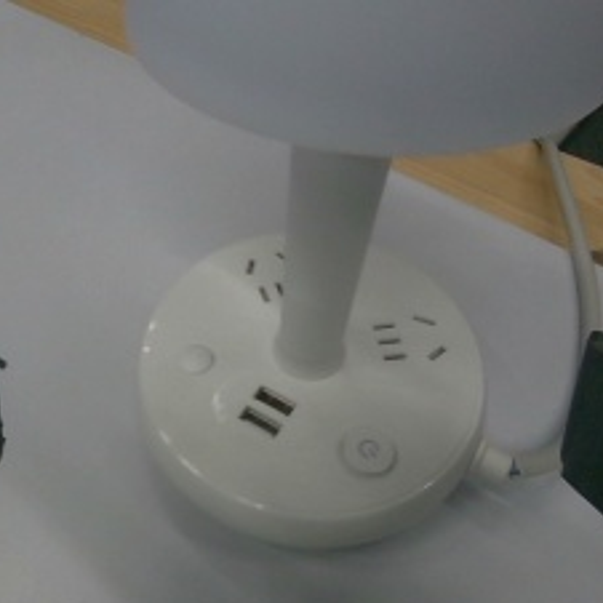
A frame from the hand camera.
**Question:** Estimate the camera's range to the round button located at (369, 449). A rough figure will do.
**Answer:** The depth is 0.17 m.

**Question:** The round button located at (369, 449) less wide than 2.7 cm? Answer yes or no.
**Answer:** Yes

